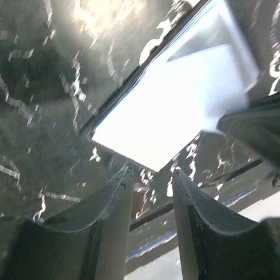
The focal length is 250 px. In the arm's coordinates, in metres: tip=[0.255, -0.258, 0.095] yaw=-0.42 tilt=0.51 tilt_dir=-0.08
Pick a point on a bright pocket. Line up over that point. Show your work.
Bright pocket: pixel (175, 98)
Where the gripper would land: (109, 110)
Error right in the image ≈ 0.060 m
Error up in the image ≈ -0.005 m (measured in the arm's xy plane; from this camera angle, the point appears above the landing spot)
Image right, in the arm's axes = (cos(yaw), sin(yaw)) = (cos(-0.42), sin(-0.42)) = (0.913, -0.408)
Image up, in the arm's axes = (-sin(yaw), cos(yaw)) = (0.408, 0.913)
Move = error right · image right + error up · image up = 0.060 · (0.913, -0.408) + (-0.005) · (0.408, 0.913) = (0.053, -0.029) m
Goal = tip + move = (0.255, -0.258) + (0.053, -0.029) = (0.308, -0.287) m
Distance to move = √(0.053² + (-0.029)²) = 0.060 m
Already lined up (within 0.02 m)? 0.060 ≥ 0.02, so no
